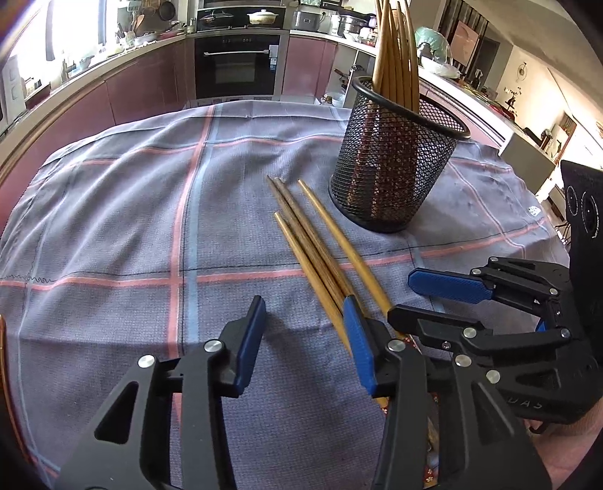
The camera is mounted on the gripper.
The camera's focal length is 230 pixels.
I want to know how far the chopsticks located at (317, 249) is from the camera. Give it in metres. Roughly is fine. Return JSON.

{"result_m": 0.15}

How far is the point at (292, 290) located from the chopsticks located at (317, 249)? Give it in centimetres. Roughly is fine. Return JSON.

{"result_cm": 3}

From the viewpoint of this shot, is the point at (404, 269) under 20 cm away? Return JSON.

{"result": true}

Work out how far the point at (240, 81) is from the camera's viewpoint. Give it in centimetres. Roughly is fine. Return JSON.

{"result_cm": 170}

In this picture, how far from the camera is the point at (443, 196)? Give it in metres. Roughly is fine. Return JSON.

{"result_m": 0.22}

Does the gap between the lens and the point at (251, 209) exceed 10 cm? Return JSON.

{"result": true}

